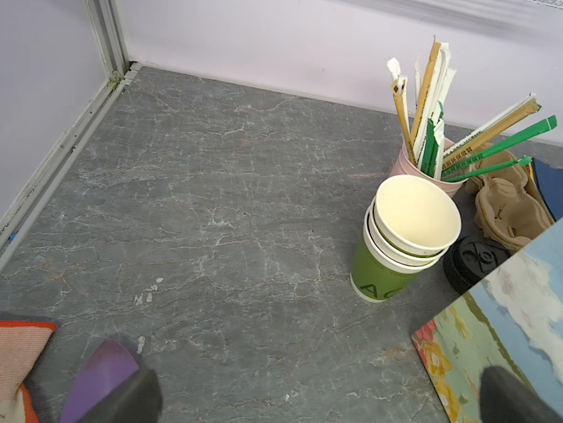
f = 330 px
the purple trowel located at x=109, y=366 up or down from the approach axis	down
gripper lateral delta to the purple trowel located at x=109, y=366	191 millimetres to the left
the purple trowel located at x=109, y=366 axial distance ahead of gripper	153 millimetres
